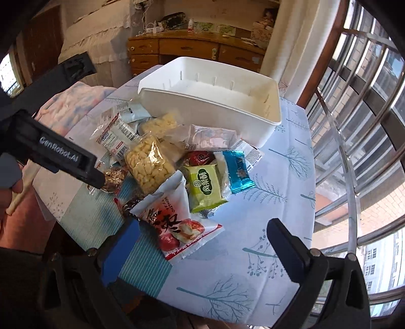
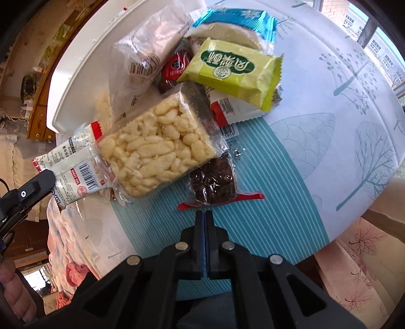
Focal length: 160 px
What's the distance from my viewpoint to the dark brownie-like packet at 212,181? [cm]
12.6 cm.
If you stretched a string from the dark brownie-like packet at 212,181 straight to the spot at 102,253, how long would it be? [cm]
28.0 cm.
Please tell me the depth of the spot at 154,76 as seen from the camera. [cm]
10.9 cm.
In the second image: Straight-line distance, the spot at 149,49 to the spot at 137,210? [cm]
18.1 cm.
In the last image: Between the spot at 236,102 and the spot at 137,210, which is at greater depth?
The spot at 137,210.
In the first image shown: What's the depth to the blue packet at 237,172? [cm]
22.0 cm.
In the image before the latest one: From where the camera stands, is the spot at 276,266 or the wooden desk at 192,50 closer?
The spot at 276,266.
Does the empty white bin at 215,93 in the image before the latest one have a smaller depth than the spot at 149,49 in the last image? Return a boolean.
False
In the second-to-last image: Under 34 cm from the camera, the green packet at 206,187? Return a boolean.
True
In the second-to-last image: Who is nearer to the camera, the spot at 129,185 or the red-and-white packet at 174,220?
The red-and-white packet at 174,220.
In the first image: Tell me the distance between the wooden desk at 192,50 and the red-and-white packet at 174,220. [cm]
115.4 cm.
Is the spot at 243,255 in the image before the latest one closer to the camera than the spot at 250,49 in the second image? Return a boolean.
False
